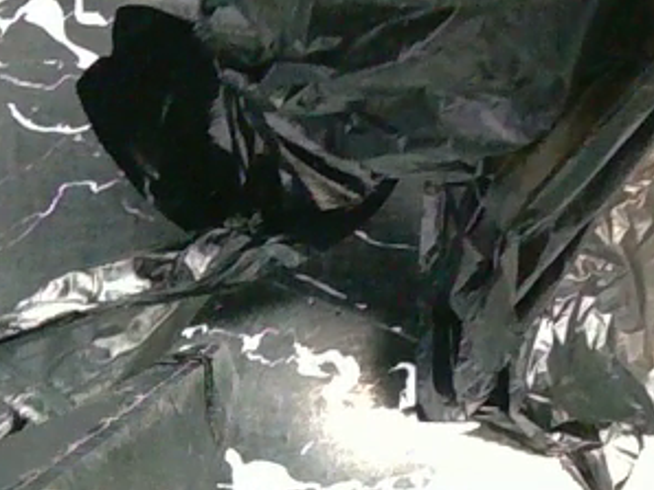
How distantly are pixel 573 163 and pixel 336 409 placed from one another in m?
0.18

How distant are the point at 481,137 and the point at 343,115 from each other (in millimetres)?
27

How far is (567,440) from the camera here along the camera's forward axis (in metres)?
0.28

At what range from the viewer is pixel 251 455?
0.941 feet

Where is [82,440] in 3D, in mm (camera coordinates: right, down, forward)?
(-28, 23, 104)

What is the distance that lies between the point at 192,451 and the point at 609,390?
156mm

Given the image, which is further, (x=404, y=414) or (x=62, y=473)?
(x=404, y=414)

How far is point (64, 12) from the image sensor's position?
12.57 inches

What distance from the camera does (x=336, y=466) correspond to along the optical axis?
287 millimetres

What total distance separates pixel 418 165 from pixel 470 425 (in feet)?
0.54

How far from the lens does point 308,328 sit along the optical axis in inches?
11.68

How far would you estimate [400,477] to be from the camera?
28.6cm

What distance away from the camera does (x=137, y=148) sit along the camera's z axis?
0.24 metres

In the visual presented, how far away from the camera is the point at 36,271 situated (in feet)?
0.98

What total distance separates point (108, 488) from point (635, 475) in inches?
9.16

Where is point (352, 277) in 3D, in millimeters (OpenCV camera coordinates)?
(10, 11, 301)

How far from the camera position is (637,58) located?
0.353 feet

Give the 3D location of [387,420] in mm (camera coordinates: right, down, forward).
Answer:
(21, 60, 291)

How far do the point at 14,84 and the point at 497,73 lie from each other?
9.23 inches
